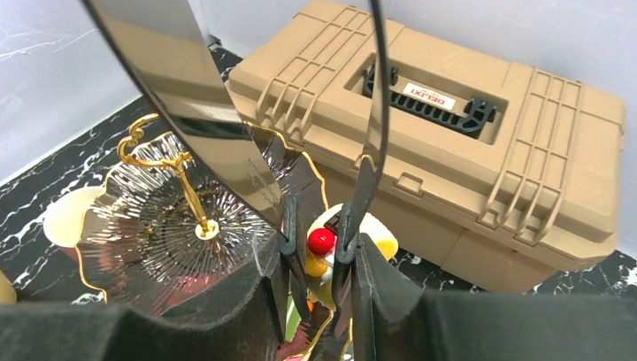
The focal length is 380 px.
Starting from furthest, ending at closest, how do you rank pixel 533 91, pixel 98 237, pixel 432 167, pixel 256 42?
pixel 256 42 → pixel 533 91 → pixel 432 167 → pixel 98 237

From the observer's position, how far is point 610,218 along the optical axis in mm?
329

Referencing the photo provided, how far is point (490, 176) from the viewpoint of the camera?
355 mm

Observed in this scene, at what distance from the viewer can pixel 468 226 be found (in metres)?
0.38

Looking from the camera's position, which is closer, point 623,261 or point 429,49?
point 429,49

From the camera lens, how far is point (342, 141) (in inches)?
16.20

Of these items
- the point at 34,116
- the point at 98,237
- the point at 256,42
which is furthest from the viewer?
the point at 256,42

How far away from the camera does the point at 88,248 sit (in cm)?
25.7

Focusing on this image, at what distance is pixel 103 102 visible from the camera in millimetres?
732

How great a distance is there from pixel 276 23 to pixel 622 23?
20.94 inches

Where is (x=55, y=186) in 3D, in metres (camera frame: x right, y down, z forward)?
(-0.397, 0.009, 0.599)

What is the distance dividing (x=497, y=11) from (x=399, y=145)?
10.29 inches

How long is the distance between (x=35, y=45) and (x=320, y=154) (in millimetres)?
489

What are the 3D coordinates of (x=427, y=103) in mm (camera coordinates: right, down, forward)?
(119, -83, 411)

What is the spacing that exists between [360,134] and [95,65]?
53.6cm

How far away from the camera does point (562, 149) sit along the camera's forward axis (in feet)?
1.22

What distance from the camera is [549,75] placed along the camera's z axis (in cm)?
44.3

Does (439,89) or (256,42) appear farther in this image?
(256,42)

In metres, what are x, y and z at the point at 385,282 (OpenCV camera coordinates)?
(0.016, 0.025, 0.092)

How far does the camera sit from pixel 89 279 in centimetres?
24.6

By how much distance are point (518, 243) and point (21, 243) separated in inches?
24.65

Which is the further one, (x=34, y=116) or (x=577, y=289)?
(x=34, y=116)

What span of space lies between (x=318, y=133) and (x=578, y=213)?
0.26 meters
